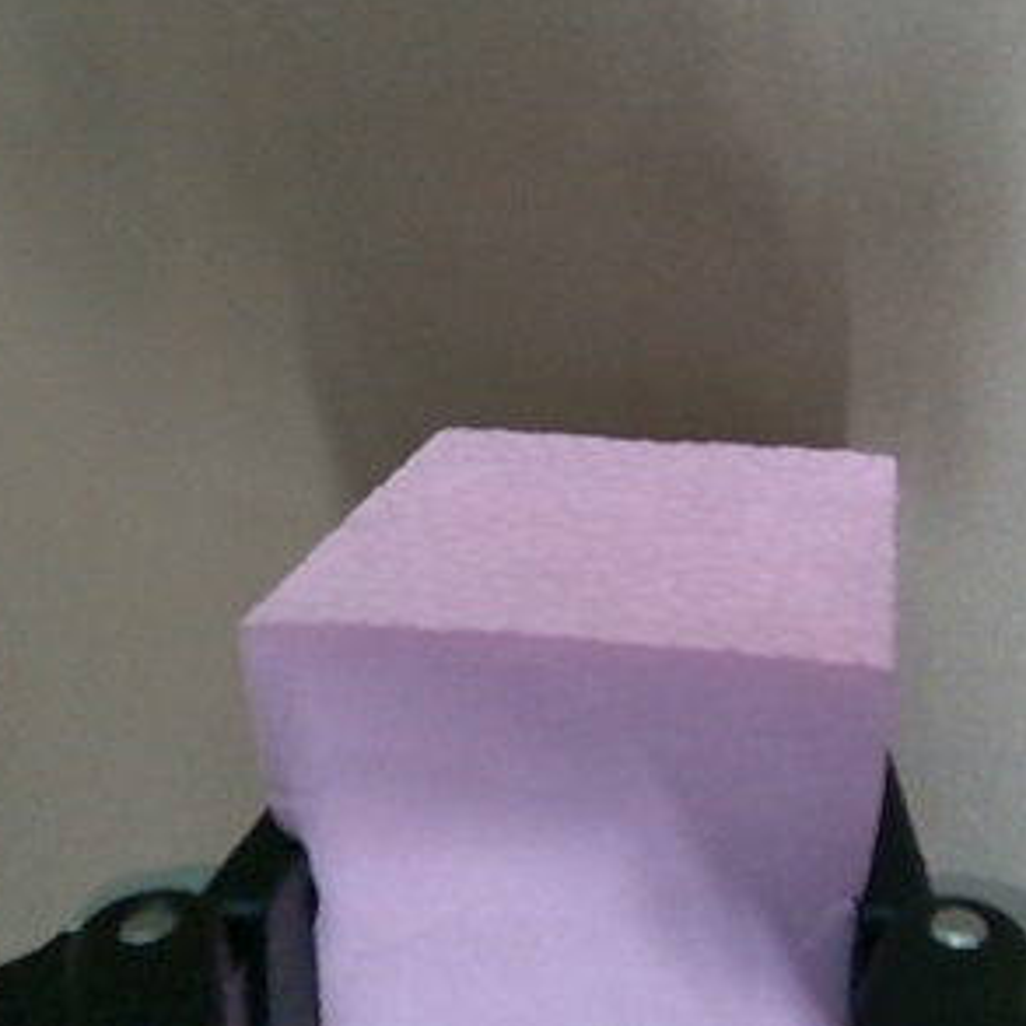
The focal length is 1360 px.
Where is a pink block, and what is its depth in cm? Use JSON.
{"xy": [572, 688], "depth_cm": 11.7}
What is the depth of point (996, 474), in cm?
18.8
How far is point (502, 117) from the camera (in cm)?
18.8
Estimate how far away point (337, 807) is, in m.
0.123
